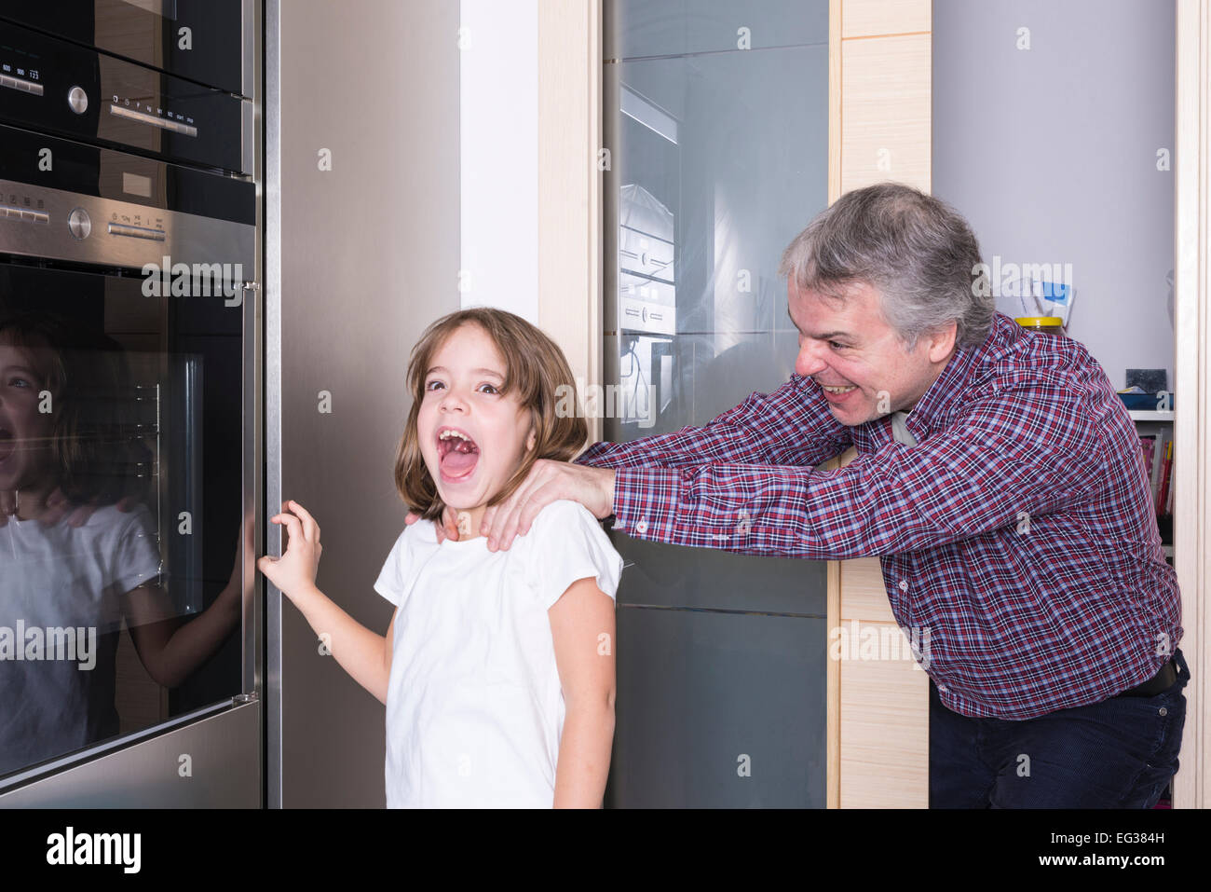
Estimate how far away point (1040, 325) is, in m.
2.648
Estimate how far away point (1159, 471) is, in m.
2.529
